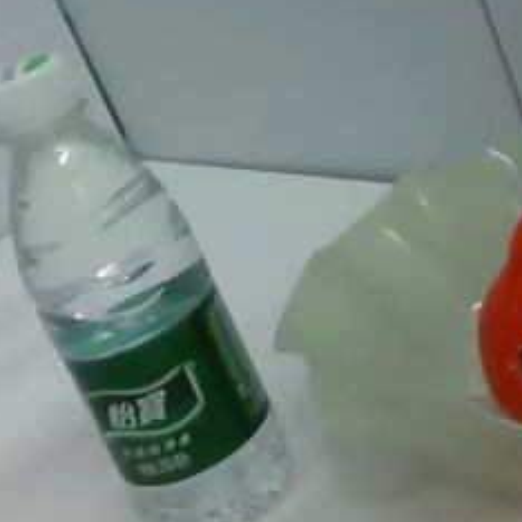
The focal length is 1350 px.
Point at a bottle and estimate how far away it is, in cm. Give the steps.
Position in the image: (112, 271)
Endpoints: (50, 333), (203, 260)
Apparent size = sqrt((203 - 50)^2 + (333 - 260)^2) = 170 px
Physical size ≈ 5.7 cm
Depth = focal length * physical size / apparent size = 1350 * 5.7 / 170 = 45.3 cm
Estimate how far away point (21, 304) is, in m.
0.787
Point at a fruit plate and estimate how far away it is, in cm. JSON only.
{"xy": [380, 315], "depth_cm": 52.1}
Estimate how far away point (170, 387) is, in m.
0.462
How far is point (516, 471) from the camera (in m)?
0.439
